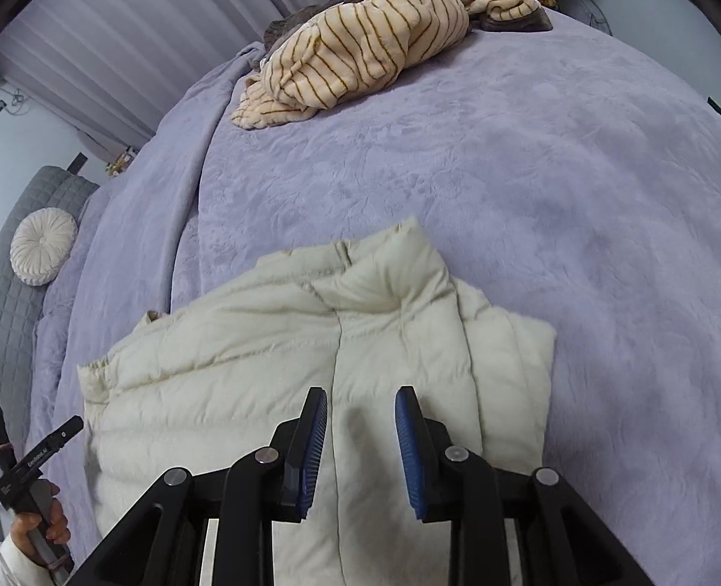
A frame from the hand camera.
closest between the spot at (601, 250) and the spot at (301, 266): the spot at (601, 250)
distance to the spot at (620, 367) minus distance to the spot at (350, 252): -86 mm
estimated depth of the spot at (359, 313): 192 mm
